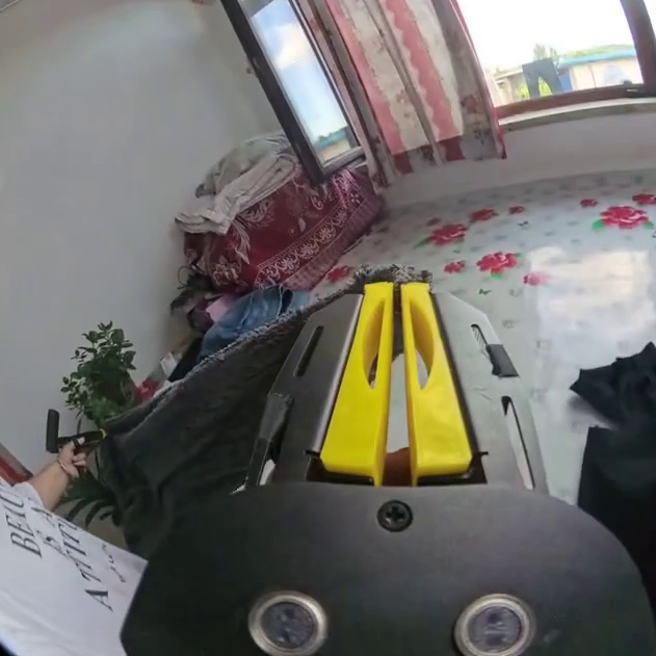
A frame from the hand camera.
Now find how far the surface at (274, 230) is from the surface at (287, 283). The distance is about 31.3cm.
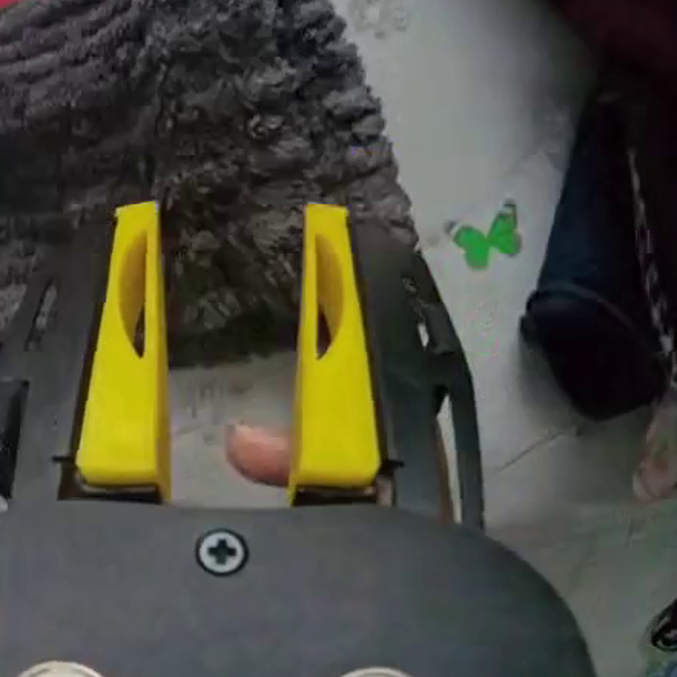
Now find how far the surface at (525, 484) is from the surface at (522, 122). The distance is about 20.9cm.
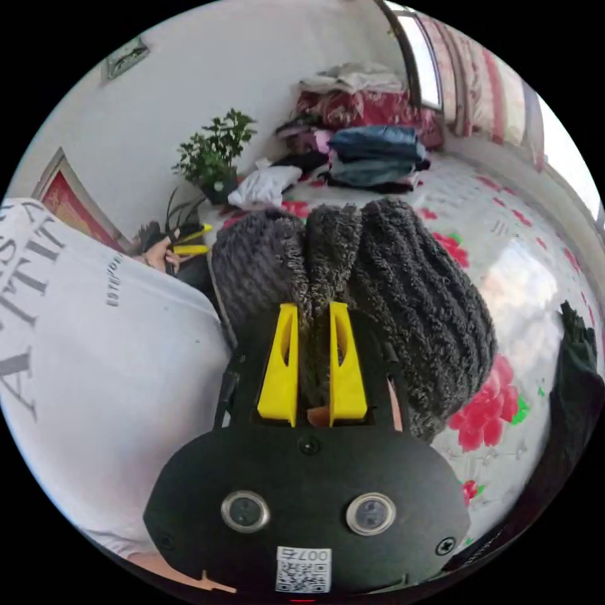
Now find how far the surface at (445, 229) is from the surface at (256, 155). The distance is about 142.8cm.
